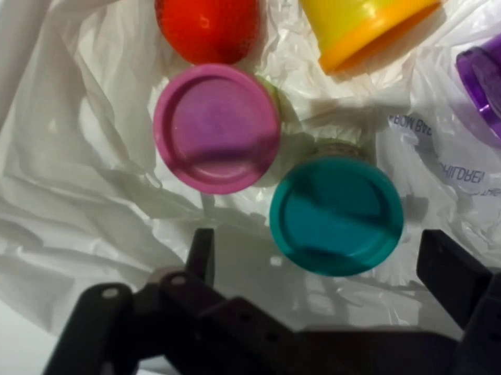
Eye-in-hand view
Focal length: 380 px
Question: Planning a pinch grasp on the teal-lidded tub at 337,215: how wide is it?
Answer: 0.050 metres

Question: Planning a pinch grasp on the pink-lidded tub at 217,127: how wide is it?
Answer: 0.050 metres

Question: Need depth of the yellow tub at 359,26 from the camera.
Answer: 0.131 metres

